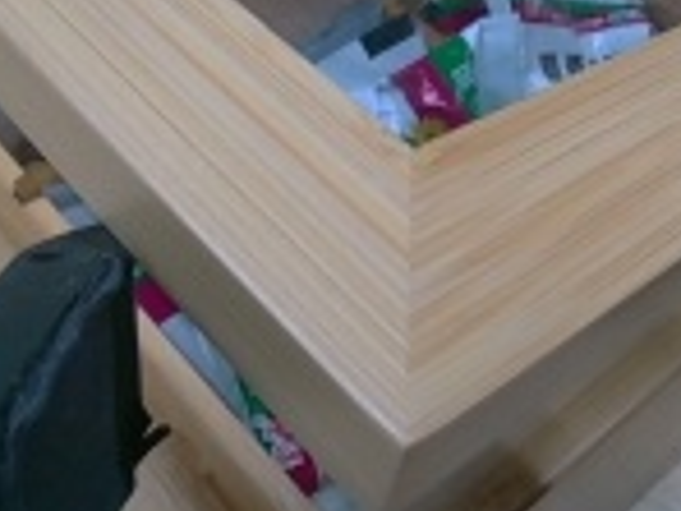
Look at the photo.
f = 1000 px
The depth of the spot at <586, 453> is 114 millimeters.
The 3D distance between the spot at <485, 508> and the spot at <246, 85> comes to 55 millimeters.
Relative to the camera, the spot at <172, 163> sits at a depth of 92 millimeters.
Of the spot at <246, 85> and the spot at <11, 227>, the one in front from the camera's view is the spot at <246, 85>.
